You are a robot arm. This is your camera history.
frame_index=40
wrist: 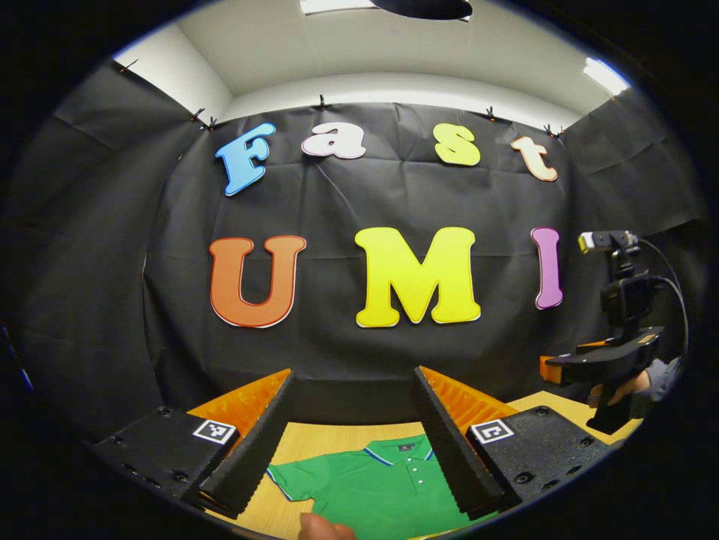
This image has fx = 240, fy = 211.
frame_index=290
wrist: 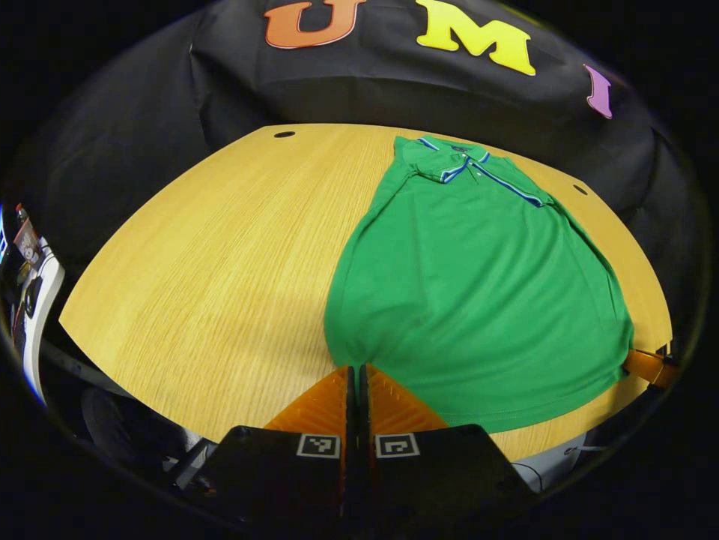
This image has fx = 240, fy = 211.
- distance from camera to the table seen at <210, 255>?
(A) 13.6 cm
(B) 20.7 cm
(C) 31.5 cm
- B
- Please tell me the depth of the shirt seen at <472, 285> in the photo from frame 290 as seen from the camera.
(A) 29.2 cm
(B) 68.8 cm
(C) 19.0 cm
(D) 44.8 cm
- C
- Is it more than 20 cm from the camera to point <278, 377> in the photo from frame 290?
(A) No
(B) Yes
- A
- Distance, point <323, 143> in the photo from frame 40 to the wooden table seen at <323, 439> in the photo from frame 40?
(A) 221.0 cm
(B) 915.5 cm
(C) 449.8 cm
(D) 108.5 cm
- D
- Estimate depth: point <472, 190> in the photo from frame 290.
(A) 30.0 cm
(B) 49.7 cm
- A
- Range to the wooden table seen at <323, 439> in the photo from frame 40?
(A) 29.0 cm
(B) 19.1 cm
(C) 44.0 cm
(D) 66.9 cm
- C
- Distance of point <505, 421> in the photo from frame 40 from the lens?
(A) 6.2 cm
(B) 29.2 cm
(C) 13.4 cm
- A
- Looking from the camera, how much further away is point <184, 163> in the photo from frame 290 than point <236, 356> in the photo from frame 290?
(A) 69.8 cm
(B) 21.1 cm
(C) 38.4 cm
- C
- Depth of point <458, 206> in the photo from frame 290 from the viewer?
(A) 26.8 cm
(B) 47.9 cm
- A
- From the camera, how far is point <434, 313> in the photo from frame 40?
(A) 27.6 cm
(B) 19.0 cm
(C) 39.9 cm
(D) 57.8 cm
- D
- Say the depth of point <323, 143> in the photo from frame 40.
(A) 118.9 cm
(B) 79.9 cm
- B
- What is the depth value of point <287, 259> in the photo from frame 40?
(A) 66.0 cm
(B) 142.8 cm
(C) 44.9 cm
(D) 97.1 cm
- A
